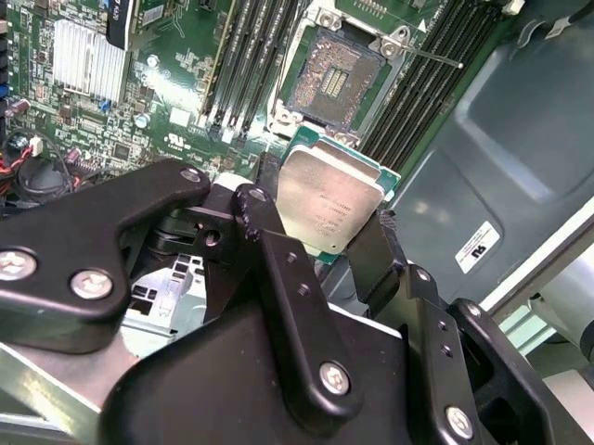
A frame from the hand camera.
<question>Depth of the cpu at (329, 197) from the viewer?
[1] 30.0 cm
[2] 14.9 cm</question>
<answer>2</answer>
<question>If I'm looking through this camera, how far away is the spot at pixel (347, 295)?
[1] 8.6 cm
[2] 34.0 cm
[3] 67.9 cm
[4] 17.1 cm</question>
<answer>2</answer>
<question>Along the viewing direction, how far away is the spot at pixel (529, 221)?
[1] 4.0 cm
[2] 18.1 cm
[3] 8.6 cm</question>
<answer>2</answer>
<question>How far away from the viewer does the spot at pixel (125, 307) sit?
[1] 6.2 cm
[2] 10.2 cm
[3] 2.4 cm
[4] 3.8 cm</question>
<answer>1</answer>
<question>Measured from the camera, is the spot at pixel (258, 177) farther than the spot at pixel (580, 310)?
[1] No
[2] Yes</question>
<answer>1</answer>
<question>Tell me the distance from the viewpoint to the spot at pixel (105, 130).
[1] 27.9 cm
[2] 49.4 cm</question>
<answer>1</answer>
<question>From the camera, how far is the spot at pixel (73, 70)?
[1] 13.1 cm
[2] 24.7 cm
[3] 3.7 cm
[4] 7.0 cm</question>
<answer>2</answer>
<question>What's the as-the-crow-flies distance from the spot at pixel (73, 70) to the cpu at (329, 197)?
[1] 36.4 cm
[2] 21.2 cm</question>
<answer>2</answer>
